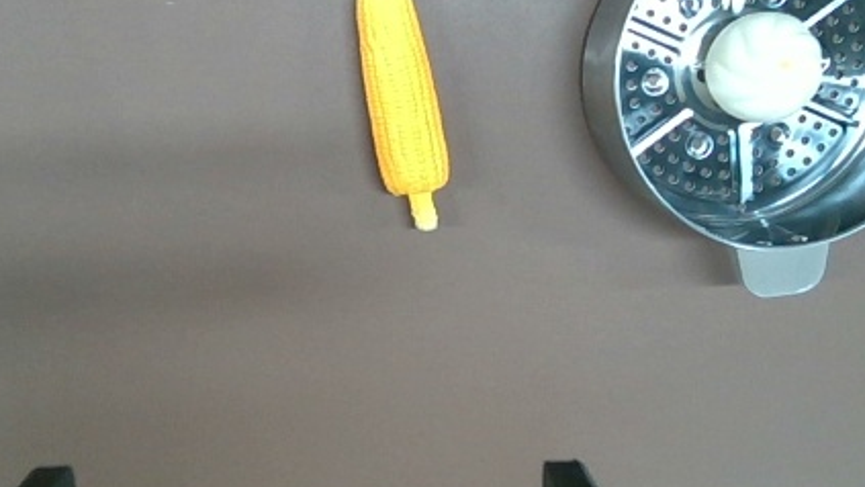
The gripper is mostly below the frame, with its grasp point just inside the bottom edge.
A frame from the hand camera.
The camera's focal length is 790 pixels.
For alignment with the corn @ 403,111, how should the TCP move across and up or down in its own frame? 0.041 meters to the right; 0.067 meters up.
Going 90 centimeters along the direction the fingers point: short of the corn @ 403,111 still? No.
